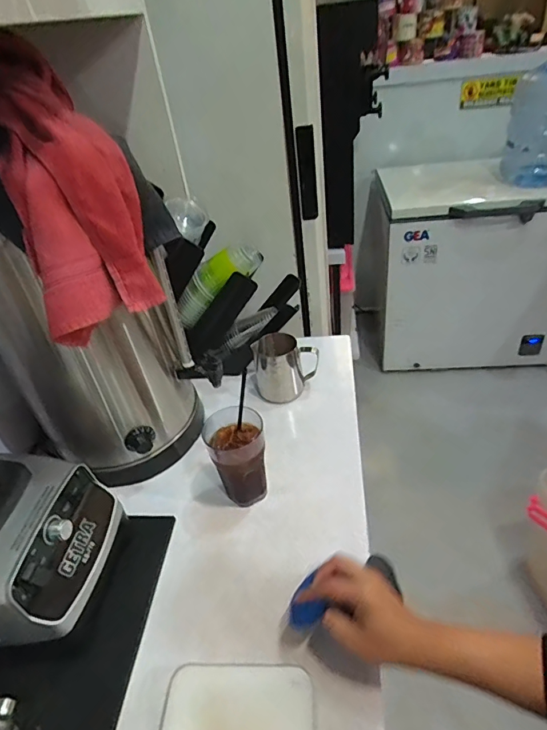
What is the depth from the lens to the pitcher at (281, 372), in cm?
85.7
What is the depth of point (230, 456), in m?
0.63
